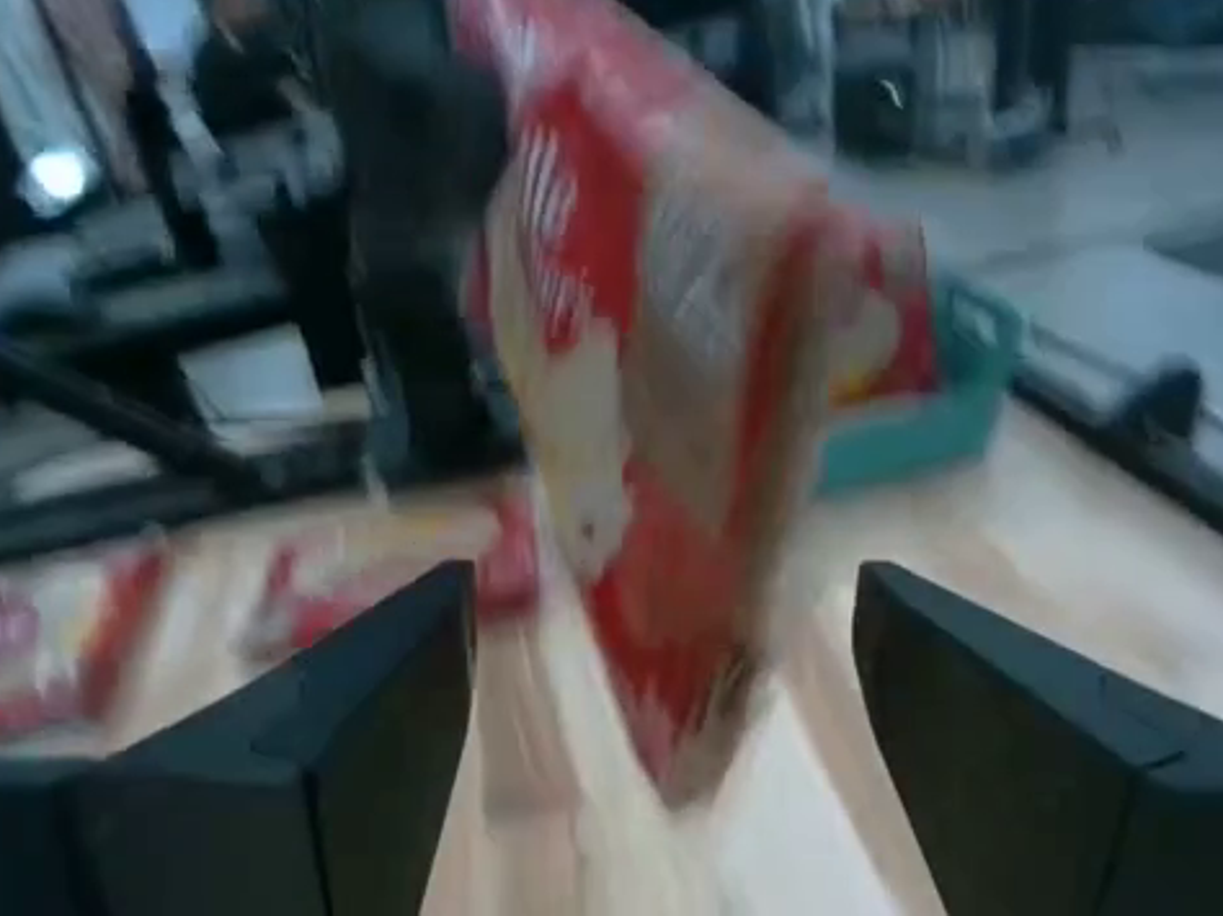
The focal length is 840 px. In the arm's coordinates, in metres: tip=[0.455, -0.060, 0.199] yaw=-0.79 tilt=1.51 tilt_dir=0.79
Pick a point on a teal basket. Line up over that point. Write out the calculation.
Teal basket: at (904, 439)
Where the gripper would land: below the image
Offset right in the image ≈ 0.138 m
Offset up in the image ≈ 0.336 m
Image right, in the arm's axes = (cos(yaw), sin(yaw)) = (cos(-0.79), sin(-0.79)) = (0.704, -0.710)
Image up, in the arm's axes = (-sin(yaw), cos(yaw)) = (0.710, 0.704)
Move = offset right × image right + offset up × image up = 0.138 × (0.704, -0.710) + 0.336 × (0.710, 0.704) = (0.336, 0.139) m
New position = tip + move = (0.455, -0.060) + (0.336, 0.139) = (0.791, 0.079) m
Length of the move = √(0.336² + 0.139²) = 0.364 m
Lined up before the move (within 0.02 m)? 0.364 ≥ 0.02, so no
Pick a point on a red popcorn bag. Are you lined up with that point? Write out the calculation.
Red popcorn bag: at (27, 674)
Where the gripper would land: below the image
Offset right in the image ≈ -0.323 m
Offset up in the image ≈ 0.238 m
Image right, in the arm's axes = (cos(yaw), sin(yaw)) = (cos(-0.79), sin(-0.79)) = (0.704, -0.710)
Image up, in the arm's axes = (-sin(yaw), cos(yaw)) = (0.710, 0.704)
Move = offset right × image right + offset up × image up = -0.323 × (0.704, -0.710) + 0.238 × (0.710, 0.704) = (-0.058, 0.397) m
New position = tip + move = (0.455, -0.060) + (-0.058, 0.397) = (0.397, 0.337) m
Length of the move = √((-0.058)² + 0.397²) = 0.401 m
Lined up (within 0.02 m)? 0.401 ≥ 0.02, so no
